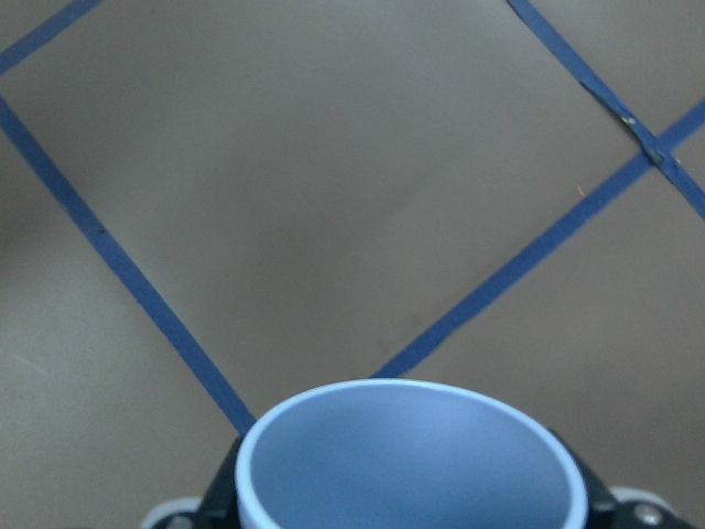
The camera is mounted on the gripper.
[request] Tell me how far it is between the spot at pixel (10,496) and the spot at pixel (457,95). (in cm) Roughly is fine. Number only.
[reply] 29
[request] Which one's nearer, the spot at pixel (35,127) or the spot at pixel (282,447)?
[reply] spot at pixel (282,447)
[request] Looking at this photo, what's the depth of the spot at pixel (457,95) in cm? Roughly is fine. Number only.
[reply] 26
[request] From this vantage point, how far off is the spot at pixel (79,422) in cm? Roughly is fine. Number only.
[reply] 24
